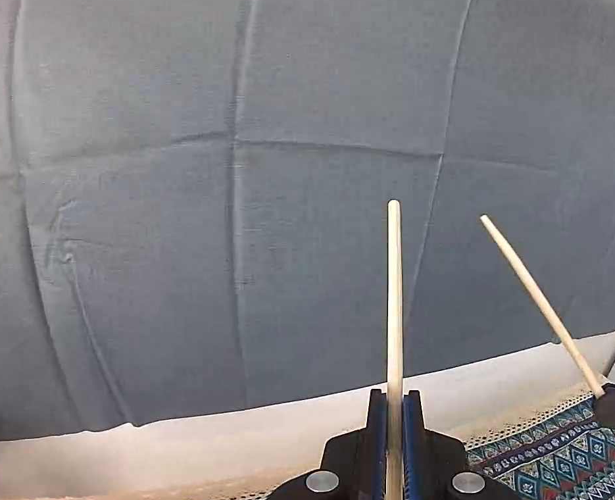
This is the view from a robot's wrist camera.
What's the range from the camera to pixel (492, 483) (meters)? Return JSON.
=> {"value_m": 0.065}
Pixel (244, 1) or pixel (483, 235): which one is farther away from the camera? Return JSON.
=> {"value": "pixel (483, 235)"}
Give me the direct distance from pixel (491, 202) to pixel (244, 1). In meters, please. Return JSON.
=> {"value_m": 0.344}
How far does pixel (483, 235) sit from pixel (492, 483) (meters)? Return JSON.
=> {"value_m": 0.430}
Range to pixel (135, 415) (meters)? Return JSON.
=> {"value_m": 0.414}
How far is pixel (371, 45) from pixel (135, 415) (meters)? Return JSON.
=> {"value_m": 0.455}
